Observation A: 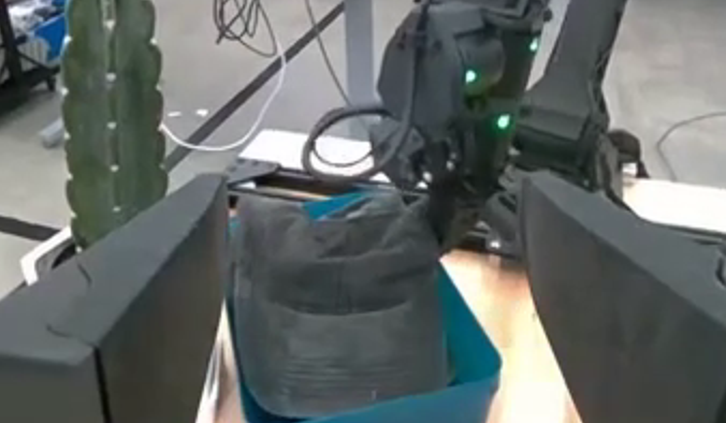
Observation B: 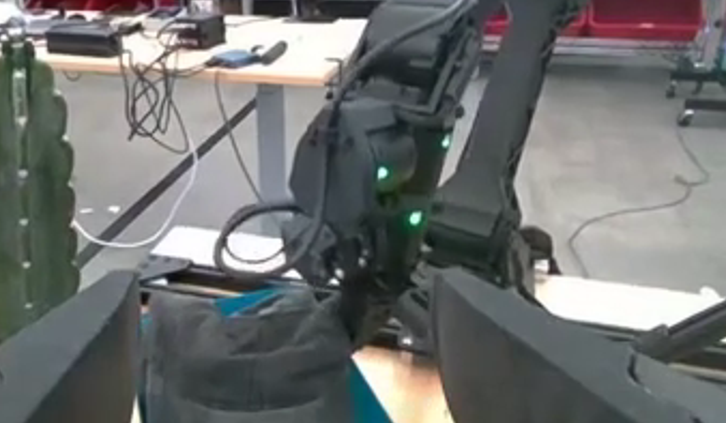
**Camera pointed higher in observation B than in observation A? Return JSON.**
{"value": "yes"}

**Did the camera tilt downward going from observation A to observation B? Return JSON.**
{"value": "no"}

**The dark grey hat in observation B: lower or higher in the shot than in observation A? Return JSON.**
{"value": "lower"}

